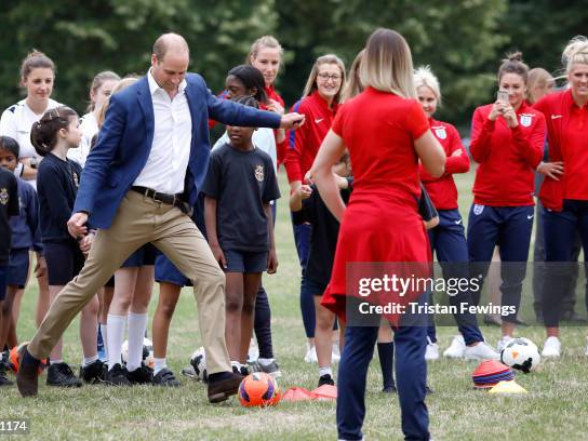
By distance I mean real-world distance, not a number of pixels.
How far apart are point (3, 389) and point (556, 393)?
12.8ft

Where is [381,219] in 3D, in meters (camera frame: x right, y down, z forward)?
(0.43, 0.00, 11.23)

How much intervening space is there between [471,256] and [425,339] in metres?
8.20

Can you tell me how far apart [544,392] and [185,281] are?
2990 millimetres

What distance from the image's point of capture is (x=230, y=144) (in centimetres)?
1612

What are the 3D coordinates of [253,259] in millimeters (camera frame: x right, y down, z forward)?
(-288, 281, 16265)

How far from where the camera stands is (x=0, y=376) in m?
16.5

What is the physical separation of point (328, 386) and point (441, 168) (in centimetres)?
377

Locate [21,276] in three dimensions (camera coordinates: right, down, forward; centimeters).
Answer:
(-218, 44, 1826)

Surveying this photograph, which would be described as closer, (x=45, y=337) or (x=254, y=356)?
(x=45, y=337)

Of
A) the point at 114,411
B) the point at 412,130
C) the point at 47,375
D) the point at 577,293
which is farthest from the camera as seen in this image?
the point at 577,293

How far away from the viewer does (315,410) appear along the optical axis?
1381 centimetres

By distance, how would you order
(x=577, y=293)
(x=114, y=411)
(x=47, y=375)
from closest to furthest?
(x=114, y=411) < (x=47, y=375) < (x=577, y=293)

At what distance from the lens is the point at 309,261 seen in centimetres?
1580

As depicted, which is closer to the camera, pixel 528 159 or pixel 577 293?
pixel 528 159

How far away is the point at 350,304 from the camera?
11665 mm

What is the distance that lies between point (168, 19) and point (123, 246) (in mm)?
65449

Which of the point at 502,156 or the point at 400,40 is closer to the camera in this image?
the point at 400,40

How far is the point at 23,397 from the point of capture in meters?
15.1

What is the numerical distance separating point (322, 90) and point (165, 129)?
3720 millimetres

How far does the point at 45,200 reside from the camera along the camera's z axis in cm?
1621

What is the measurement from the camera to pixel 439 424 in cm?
1294

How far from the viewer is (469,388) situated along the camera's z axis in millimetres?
15512
